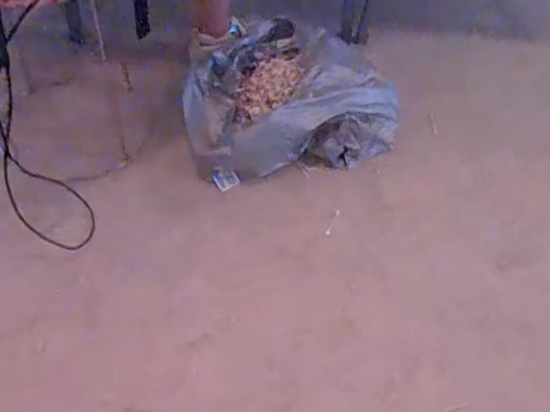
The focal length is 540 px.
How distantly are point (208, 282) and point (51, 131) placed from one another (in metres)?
0.617

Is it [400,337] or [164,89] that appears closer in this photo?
[400,337]

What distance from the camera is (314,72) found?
1.291m

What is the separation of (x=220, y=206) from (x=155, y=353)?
349mm

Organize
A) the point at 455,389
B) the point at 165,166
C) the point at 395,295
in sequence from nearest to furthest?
the point at 455,389 → the point at 395,295 → the point at 165,166

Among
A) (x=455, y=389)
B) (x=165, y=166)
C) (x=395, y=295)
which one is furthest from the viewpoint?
(x=165, y=166)

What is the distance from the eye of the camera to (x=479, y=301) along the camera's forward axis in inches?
39.66

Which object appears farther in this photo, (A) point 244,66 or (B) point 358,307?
(A) point 244,66

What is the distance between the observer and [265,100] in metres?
1.304

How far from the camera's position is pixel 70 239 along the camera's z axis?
1075 millimetres

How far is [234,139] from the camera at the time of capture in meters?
1.183

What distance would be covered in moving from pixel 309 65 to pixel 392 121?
24.7cm

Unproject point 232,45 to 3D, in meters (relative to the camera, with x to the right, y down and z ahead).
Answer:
(-0.103, -0.387, 1.307)

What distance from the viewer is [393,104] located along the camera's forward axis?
4.165ft

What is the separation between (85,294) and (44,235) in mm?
162

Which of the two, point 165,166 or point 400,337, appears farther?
point 165,166

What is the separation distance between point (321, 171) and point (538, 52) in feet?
2.815

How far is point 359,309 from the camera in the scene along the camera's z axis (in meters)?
0.981

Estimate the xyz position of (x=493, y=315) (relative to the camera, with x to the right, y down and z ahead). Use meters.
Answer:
(0.397, 0.200, 0.986)

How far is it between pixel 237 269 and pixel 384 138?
491 mm

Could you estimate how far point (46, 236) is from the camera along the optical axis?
107.2cm

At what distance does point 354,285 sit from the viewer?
3.327ft

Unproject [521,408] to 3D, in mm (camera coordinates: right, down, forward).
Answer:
(406, 332, 893)
